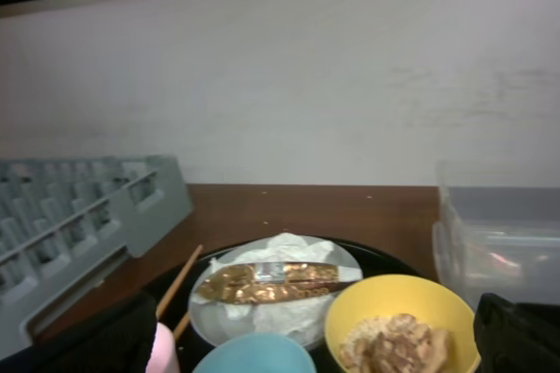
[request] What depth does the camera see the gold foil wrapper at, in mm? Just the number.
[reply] 347
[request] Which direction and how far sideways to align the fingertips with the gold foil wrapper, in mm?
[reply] left 55
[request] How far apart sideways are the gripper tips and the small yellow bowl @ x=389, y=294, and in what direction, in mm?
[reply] right 70
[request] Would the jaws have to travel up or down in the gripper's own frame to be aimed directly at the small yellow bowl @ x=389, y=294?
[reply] down
